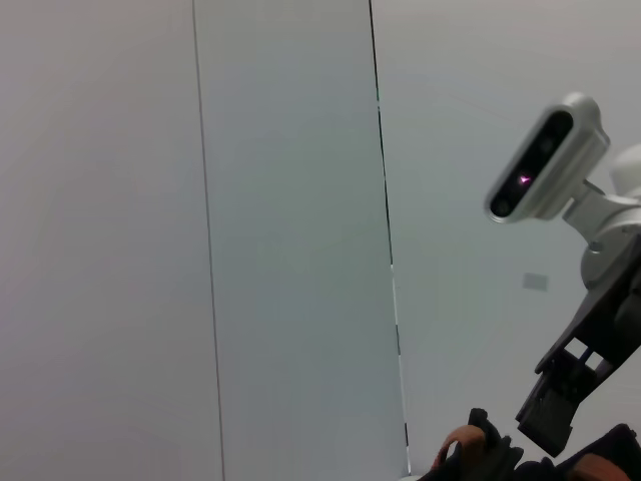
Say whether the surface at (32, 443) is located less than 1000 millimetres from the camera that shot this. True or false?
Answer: True
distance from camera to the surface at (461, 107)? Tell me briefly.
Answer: Its depth is about 854 millimetres.
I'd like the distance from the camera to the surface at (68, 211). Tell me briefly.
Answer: It's about 470 millimetres away.
